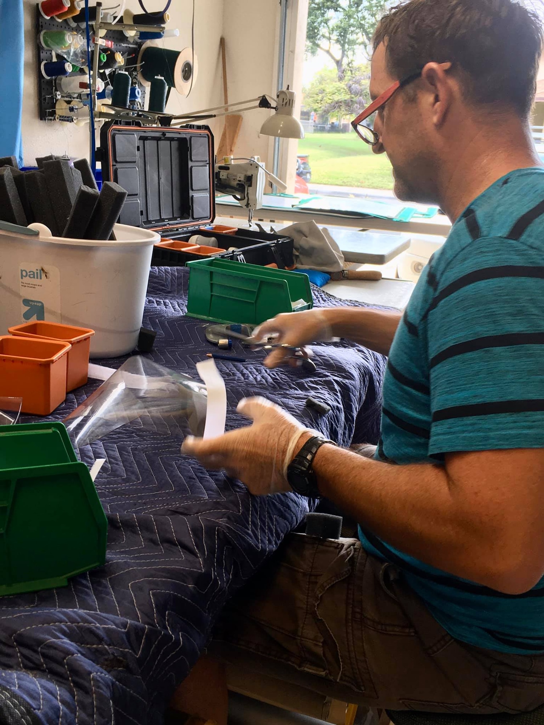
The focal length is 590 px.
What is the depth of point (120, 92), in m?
2.00
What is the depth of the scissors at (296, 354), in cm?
122.7
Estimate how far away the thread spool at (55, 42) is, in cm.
222.3
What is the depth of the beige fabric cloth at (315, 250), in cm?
197.9
